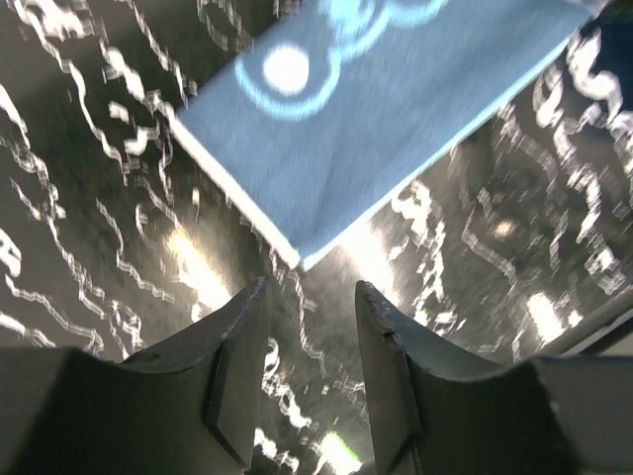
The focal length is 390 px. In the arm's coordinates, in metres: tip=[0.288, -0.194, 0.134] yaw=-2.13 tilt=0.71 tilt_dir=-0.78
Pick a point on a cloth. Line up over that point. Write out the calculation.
Cloth: at (357, 91)
Where the gripper would land: (284, 243)
Error right in the image ≈ 0.046 m
Error up in the image ≈ 0.096 m
Image right, in the arm's axes = (cos(yaw), sin(yaw)) = (cos(-2.13), sin(-2.13)) = (-0.531, -0.848)
Image up, in the arm's axes = (-sin(yaw), cos(yaw)) = (0.848, -0.531)
Move = error right · image right + error up · image up = 0.046 · (-0.531, -0.848) + 0.096 · (0.848, -0.531) = (0.057, -0.090) m
Goal = tip + move = (0.288, -0.194) + (0.057, -0.090) = (0.345, -0.284) m
Length of the move = √(0.057² + (-0.090)²) = 0.107 m
Lined up before moving (within 0.02 m)? 0.107 ≥ 0.02, so no
